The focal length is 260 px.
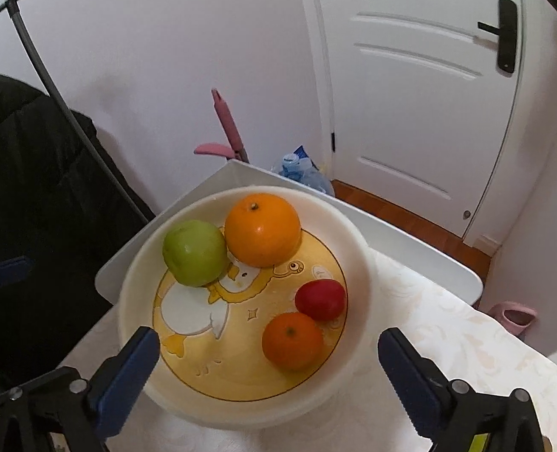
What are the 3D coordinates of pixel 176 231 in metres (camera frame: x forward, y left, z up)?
(0.187, 0.077, -0.003)

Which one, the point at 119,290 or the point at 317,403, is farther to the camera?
the point at 119,290

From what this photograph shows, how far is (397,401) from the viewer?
13.1cm

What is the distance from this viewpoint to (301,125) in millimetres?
1092

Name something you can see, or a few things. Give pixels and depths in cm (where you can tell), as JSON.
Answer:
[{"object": "cartoon duck", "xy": [193, 310], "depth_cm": 19.5}, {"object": "black lever handle", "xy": [506, 35]}, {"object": "bowl", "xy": [360, 239], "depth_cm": 18.5}, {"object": "white panelled door", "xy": [415, 86], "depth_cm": 77.1}, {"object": "red fruit", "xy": [321, 299], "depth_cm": 16.3}, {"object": "small orange", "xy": [292, 341], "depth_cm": 14.2}]

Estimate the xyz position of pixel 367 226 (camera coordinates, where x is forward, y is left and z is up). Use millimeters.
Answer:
(200, -71, 1)

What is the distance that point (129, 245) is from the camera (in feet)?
0.699

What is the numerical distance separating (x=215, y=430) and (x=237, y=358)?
0.189 feet

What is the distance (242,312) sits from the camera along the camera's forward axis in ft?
0.622

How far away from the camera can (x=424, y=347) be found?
0.151m

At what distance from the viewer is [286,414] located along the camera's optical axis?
114mm

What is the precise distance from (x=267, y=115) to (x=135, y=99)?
0.501m

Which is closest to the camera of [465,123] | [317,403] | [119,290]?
[317,403]

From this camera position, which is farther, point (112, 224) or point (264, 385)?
point (112, 224)

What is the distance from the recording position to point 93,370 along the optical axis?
16.6cm

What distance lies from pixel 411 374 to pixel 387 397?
0.093 m

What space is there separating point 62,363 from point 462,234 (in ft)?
4.605

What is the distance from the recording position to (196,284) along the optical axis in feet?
0.634
